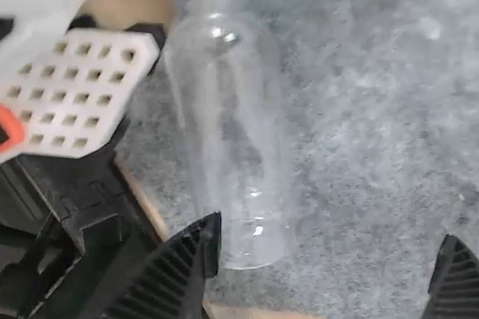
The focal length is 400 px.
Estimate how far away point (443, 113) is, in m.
0.175
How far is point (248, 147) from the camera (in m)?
0.182
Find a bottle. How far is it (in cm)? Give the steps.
Position in the image: (221, 58)
Opposite edges: (181, 126), (280, 105)
Size in the image = sqrt((280 - 181)^2 + (126 - 105)^2) = 101 px
Real size ≈ 4.6 cm
Distance = focal length * real size / size in the image = 400 * 4.6 / 101 = 18.2 cm
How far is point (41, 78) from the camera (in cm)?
14.5
